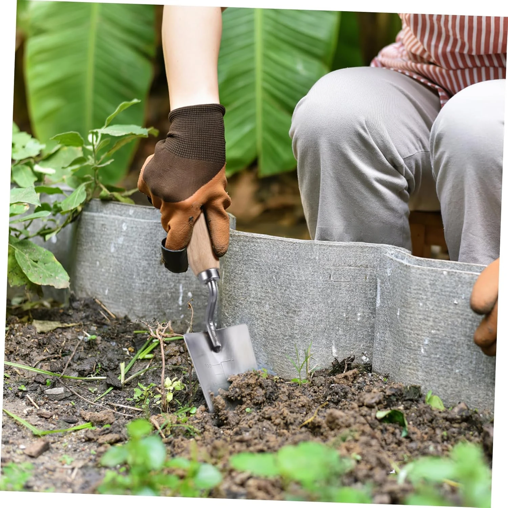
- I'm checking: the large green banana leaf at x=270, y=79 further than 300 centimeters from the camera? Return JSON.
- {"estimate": false}
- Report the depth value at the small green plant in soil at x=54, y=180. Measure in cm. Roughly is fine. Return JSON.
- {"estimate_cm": 142}
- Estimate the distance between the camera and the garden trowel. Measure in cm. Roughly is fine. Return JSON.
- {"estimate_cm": 108}
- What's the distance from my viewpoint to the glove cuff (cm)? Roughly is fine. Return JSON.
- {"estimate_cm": 106}
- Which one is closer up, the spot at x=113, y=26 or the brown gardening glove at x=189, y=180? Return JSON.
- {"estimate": "brown gardening glove at x=189, y=180"}
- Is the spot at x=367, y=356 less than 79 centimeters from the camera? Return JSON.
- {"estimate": false}
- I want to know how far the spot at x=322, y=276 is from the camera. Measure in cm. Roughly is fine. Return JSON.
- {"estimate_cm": 109}
